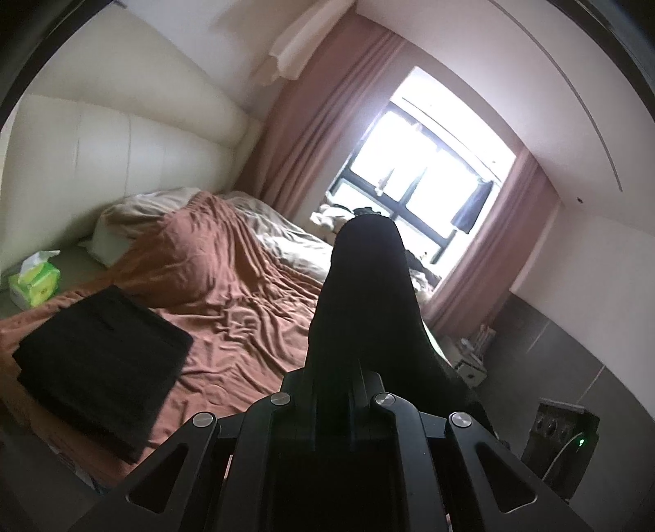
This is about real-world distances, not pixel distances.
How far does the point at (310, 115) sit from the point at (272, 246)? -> 3.4ft.
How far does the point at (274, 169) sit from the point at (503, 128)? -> 6.4ft.
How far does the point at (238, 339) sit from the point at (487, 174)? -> 9.0ft.
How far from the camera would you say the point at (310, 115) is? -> 4.7ft.
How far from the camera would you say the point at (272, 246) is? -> 3.8ft.
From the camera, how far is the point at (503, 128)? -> 4.8ft.
